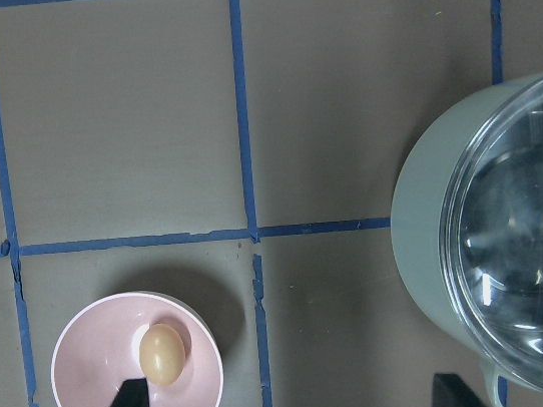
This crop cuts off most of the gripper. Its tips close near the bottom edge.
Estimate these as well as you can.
### side-to-side offset of the egg at <162, 354> from fingertips
[millimetres] No need to be exact. Format: JSON Count right as positive.
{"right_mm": -95}

### How deep is the egg at <162, 354> relative to the fingertips, in the gripper's pointing direction in millimetres? No need to be exact. Format: JSON
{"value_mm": 264}

